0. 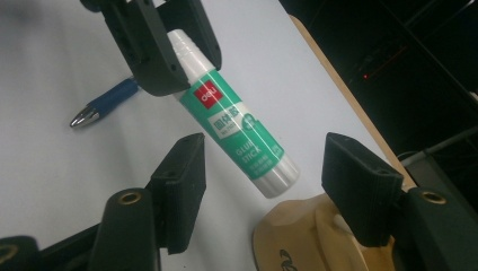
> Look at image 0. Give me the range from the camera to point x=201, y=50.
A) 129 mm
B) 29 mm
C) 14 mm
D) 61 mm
A
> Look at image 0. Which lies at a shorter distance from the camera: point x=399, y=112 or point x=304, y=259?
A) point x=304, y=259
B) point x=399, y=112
A
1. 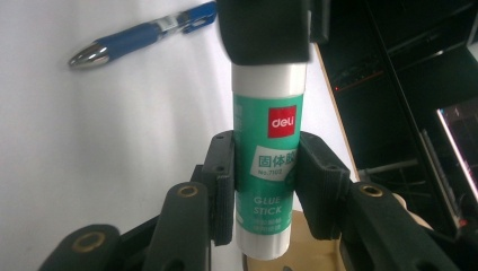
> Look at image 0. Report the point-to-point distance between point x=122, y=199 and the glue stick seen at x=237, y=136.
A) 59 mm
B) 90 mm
A
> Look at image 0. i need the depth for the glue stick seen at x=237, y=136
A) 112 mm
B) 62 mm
A
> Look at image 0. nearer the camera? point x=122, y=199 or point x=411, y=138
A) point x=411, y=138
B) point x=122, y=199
B
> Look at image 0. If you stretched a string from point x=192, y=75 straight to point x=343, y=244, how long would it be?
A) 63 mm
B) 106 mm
B
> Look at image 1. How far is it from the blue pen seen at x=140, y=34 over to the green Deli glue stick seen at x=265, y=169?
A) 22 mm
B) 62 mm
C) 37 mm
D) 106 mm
D
